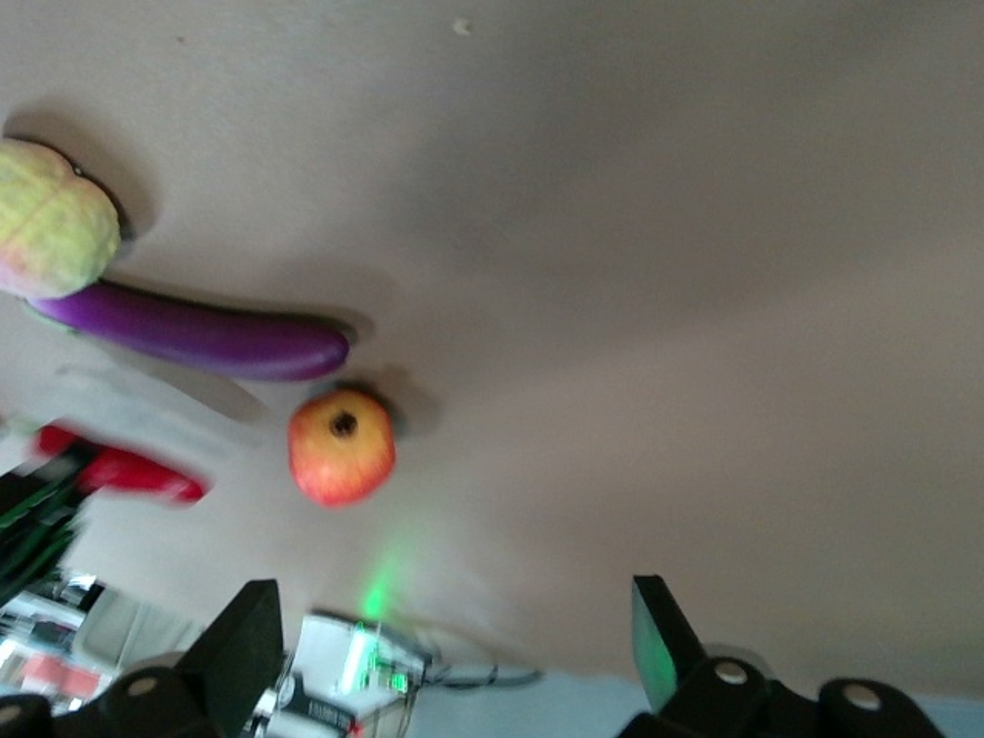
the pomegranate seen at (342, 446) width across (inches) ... 2.7
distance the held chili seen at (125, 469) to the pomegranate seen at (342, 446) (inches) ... 9.8
